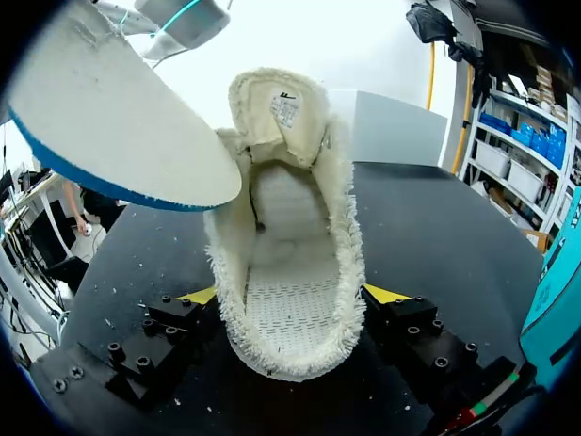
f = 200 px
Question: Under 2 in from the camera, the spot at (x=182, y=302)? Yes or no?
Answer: no

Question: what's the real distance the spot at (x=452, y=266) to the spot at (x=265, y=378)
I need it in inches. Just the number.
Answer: 7.2

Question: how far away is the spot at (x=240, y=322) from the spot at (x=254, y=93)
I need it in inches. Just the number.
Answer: 6.1

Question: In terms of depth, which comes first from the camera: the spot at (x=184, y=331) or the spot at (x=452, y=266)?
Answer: spot at (x=184, y=331)

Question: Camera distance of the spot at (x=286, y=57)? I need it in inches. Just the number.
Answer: 43.5

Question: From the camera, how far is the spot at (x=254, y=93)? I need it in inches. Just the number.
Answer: 5.3

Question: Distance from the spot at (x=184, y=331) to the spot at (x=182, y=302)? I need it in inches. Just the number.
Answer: 0.6

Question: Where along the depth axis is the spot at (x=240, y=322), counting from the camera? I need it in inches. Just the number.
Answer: 2.8

